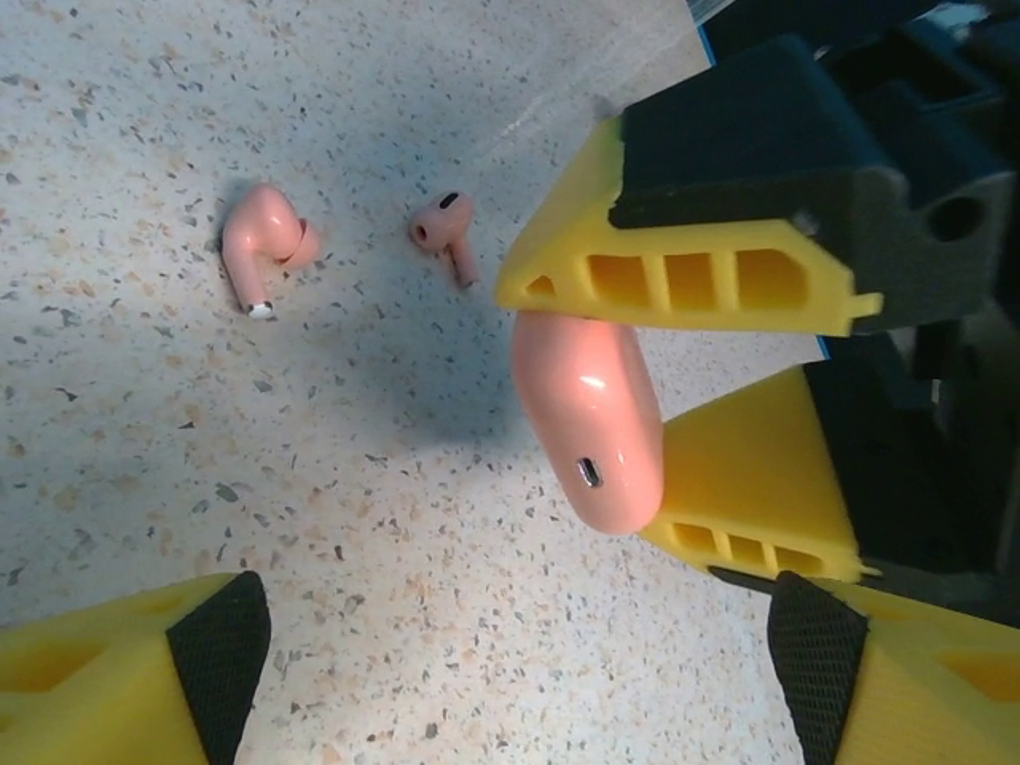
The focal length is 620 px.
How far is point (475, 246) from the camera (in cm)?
22.3
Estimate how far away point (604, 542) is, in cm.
22.3
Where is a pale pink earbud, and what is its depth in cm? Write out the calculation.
Location: (263, 223)
Endpoints: (234, 286), (293, 209)
Size in the image = √((293 - 234)² + (286 - 209)²) = 97 px
Actual size ≈ 2.3 cm
Distance = focal length · actual size / size in the image = 620 · 2.3 / 97 = 14.7 cm
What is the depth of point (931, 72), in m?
0.095
